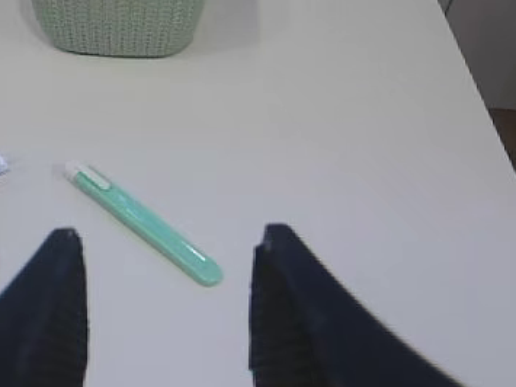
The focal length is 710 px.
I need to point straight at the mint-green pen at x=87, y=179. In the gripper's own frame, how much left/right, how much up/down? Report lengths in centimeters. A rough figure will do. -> 5 cm left and 17 cm down
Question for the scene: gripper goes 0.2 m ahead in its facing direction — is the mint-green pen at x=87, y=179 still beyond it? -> Yes
